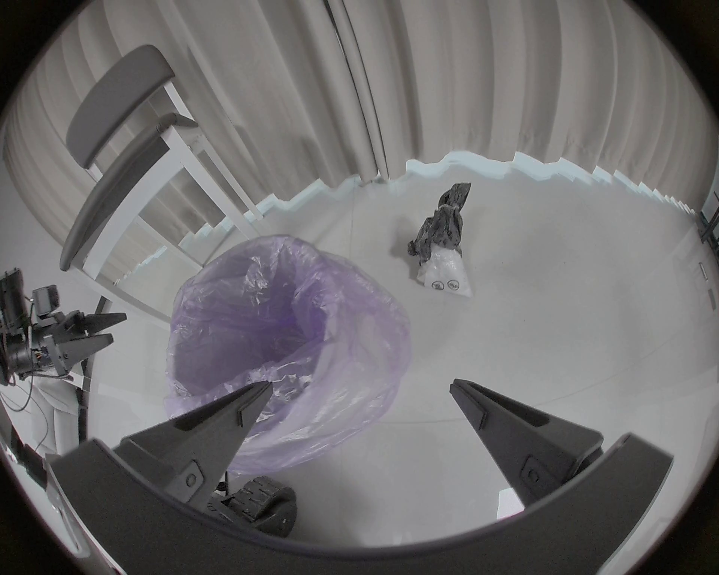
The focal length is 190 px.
Can you tell me which is farther away, the point at column 195, row 213 or the point at column 356, row 228?
(1) the point at column 356, row 228
(2) the point at column 195, row 213
2
Find the depth of the point at column 193, row 367.
(1) 11 centimeters
(2) 7 centimeters
(3) 18 centimeters
(4) 30 centimeters
3
Say which is more distant from the camera: the point at column 451, row 191 or the point at column 344, row 299.
(1) the point at column 344, row 299
(2) the point at column 451, row 191
2
Tell me the distance from the viewpoint to the point at column 255, row 259.
(1) 21 centimeters
(2) 37 centimeters
(3) 13 centimeters
1
Tell me how far into the scene the point at column 274, row 298 sits, measured from the camera.
(1) 16 centimeters
(2) 23 centimeters
(3) 51 centimeters
(4) 35 centimeters
2
